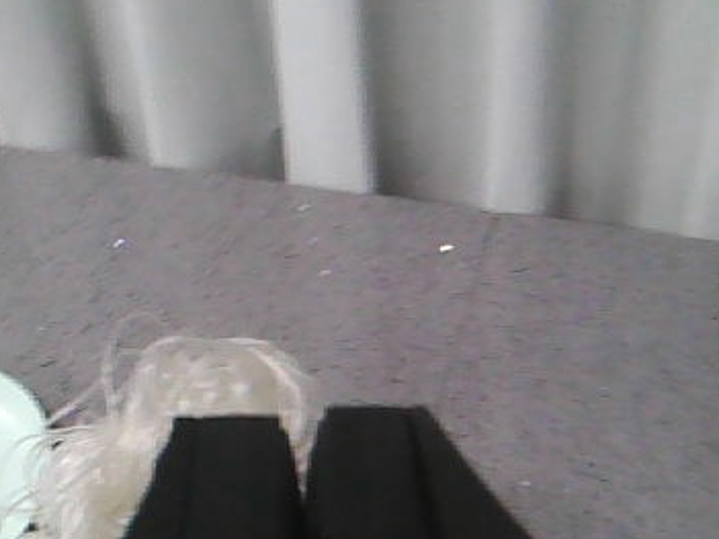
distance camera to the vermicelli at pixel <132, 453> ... 0.40 metres.
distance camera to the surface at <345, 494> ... 0.10 metres.
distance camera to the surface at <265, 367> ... 0.43 metres.
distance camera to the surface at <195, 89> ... 0.73 metres.
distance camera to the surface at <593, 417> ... 0.56 metres.
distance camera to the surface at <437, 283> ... 0.65 metres.
